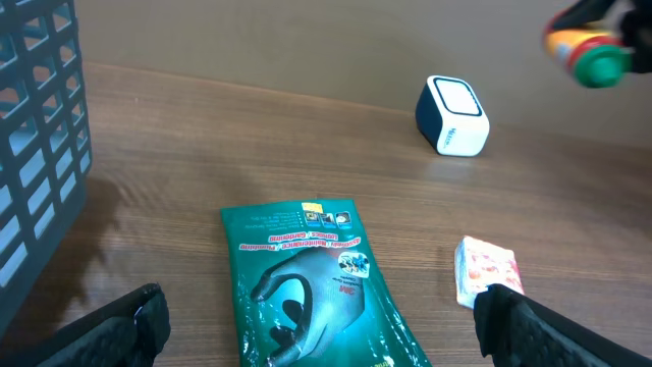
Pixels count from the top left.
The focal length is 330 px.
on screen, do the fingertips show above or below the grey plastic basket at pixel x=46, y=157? below
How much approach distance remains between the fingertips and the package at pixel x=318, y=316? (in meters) 0.107 m
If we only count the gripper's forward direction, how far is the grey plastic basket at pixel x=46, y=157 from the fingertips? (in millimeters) 143 mm
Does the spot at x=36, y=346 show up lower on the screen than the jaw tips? yes
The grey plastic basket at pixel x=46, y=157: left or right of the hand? left
